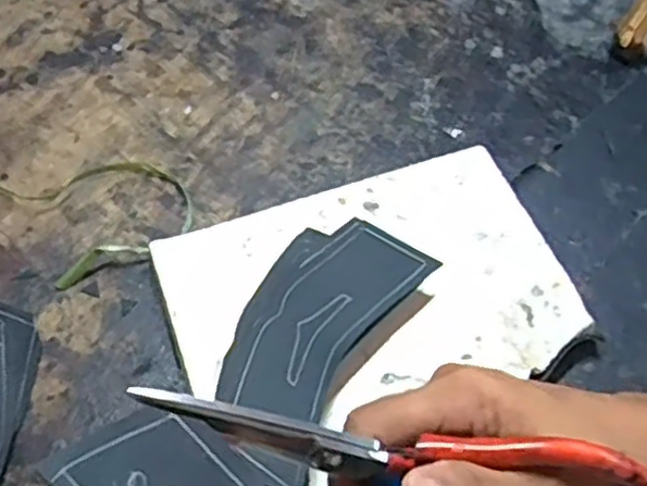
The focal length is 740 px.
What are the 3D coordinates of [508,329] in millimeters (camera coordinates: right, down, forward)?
(99, 47, 418)

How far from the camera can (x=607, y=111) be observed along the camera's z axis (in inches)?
20.74

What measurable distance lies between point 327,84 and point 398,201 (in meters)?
0.12

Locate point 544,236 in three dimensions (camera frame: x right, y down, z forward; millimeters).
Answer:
(132, -5, 465)

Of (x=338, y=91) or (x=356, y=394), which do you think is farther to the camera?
(x=338, y=91)

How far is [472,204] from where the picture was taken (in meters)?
0.46

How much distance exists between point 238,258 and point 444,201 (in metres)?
0.13

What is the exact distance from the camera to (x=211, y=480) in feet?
0.80

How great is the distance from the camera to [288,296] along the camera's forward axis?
1.270 ft

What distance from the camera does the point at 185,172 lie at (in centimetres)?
49.2

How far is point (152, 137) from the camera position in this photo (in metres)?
0.51

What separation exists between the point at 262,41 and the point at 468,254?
0.24 meters

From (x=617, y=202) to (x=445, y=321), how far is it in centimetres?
15.1

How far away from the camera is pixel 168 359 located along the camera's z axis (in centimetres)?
42.7

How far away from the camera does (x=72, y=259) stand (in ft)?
1.50

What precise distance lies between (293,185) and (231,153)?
0.05 metres

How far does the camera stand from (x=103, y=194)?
0.48m

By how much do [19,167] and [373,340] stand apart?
0.27m

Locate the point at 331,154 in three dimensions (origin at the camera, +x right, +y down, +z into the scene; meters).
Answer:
(0.003, -0.061, 0.503)
